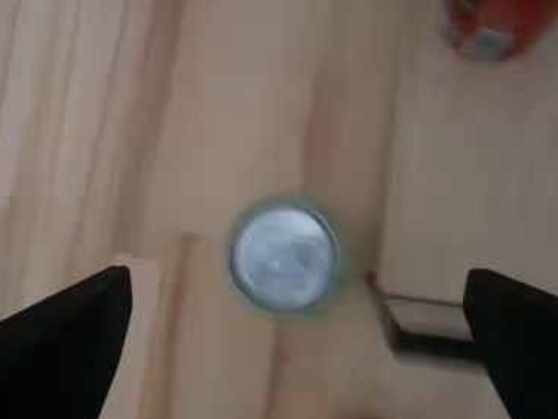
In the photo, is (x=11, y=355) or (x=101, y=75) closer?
(x=11, y=355)

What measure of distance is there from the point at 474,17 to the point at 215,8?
199 mm

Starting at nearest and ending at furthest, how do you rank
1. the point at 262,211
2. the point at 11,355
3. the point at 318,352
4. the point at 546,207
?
the point at 11,355 < the point at 262,211 < the point at 546,207 < the point at 318,352

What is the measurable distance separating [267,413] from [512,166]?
0.233 metres

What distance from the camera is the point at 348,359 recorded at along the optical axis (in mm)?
350

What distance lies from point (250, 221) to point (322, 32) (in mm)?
188

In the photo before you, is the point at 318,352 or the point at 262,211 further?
the point at 318,352

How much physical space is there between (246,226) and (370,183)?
0.462 feet

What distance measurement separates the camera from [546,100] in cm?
29.9

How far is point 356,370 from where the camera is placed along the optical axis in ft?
1.144

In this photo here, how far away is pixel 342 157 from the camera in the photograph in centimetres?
35.7

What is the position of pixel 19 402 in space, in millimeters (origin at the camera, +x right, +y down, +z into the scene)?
(-35, 26, 64)

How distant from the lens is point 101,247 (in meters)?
0.378

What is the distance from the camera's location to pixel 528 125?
299 mm

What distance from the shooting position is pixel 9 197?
391 mm

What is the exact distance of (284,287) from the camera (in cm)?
23.6

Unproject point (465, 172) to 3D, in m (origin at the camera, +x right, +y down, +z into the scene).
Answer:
(0.111, -0.022, 0.302)

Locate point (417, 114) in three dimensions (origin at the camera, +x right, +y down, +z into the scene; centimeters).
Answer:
(8.5, -5.8, 30.7)

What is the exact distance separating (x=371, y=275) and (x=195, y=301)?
0.129 metres

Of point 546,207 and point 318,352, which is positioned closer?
point 546,207

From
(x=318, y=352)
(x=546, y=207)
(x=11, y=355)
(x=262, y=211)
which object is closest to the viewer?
(x=11, y=355)

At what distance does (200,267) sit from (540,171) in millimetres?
233

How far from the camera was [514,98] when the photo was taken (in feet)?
0.989
